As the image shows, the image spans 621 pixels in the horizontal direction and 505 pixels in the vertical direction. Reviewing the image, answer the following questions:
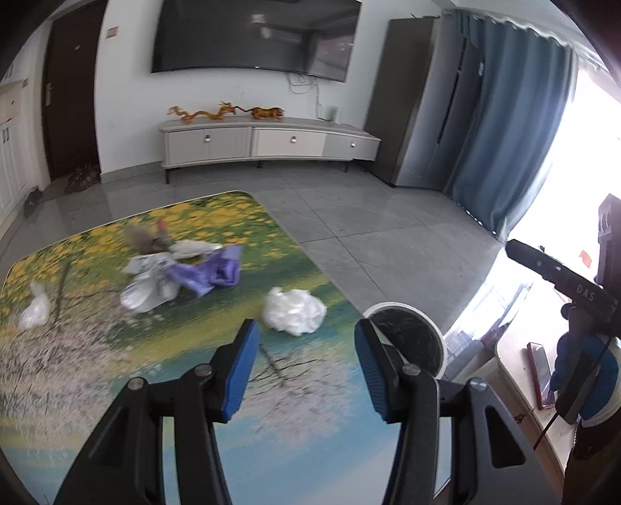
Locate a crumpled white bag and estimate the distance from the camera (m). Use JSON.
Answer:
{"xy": [295, 311], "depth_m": 0.245}

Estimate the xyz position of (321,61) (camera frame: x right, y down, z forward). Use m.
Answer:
(0.112, -1.625, 1.425)

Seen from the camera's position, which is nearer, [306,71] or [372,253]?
[372,253]

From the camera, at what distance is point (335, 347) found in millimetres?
245

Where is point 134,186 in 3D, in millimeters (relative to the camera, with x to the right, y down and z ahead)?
(-1249, -546, 1332)

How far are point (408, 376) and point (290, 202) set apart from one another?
1436 mm

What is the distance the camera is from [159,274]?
0.207 metres

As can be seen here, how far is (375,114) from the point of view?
1.908 metres

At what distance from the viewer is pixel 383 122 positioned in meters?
1.860

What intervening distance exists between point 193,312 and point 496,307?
1.496 metres

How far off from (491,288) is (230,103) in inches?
87.97

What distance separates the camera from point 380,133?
6.346ft

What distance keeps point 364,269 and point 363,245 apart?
186 mm

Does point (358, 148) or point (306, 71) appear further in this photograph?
point (358, 148)

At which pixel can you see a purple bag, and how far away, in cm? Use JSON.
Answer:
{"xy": [214, 272], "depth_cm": 25.7}

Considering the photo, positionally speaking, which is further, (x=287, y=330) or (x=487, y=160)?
(x=487, y=160)

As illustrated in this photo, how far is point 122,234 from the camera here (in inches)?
12.56

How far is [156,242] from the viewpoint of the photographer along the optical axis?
11.37 inches

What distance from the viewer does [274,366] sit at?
0.219m
